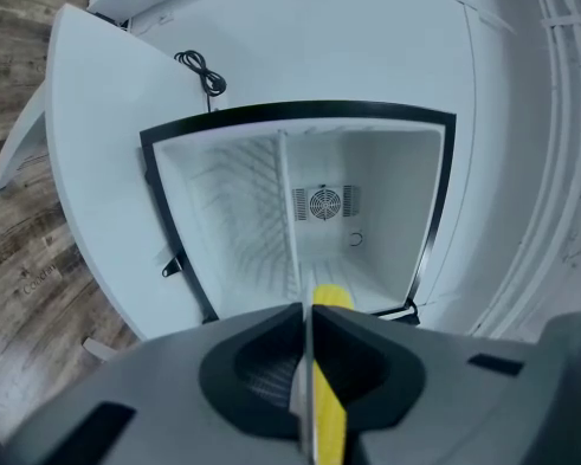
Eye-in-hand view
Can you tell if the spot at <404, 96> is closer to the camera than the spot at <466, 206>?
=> Yes.
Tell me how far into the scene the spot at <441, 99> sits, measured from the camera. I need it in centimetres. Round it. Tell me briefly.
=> Measured from the camera, the spot at <441, 99> is 58 cm away.
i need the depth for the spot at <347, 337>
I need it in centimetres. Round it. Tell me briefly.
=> The camera sees the spot at <347, 337> at a depth of 7 cm.
